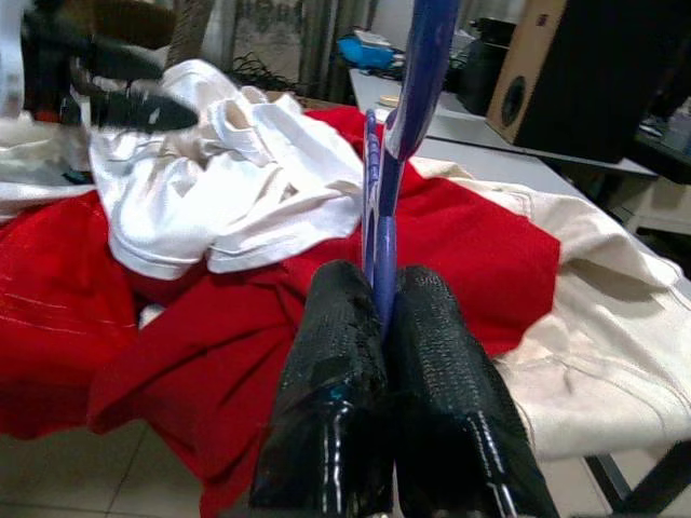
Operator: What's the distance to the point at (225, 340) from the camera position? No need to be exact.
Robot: 266 mm.
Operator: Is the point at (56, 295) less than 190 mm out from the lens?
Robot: Nope.
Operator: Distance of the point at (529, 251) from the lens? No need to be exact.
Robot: 300 mm.
